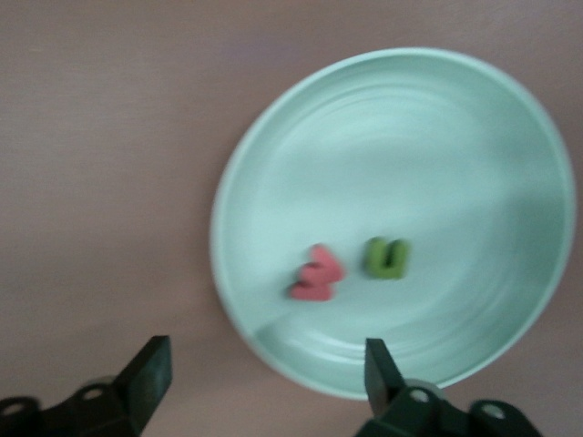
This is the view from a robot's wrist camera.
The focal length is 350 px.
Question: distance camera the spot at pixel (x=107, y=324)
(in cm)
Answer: Around 21.8 centimetres.

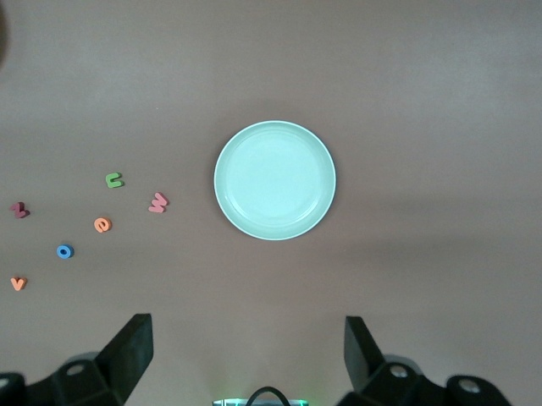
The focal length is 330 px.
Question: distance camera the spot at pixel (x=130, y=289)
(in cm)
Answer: Around 61.1 centimetres.

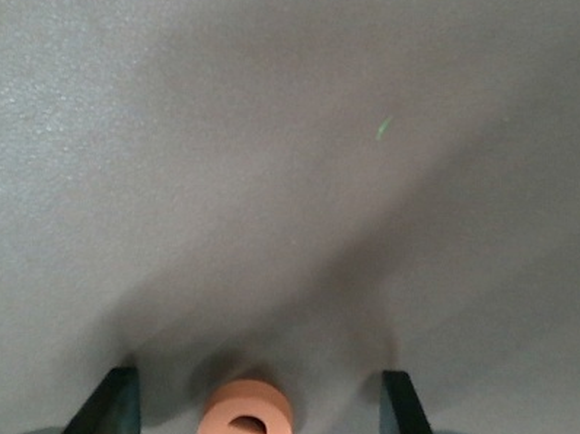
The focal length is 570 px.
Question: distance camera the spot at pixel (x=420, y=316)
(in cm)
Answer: Around 15.1 centimetres.

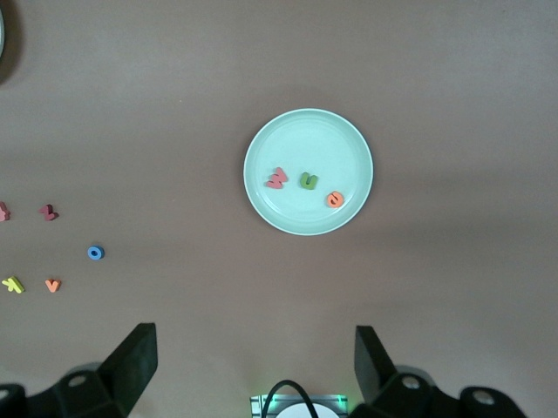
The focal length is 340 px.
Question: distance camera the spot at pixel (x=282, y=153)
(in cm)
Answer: Around 53.2 centimetres.

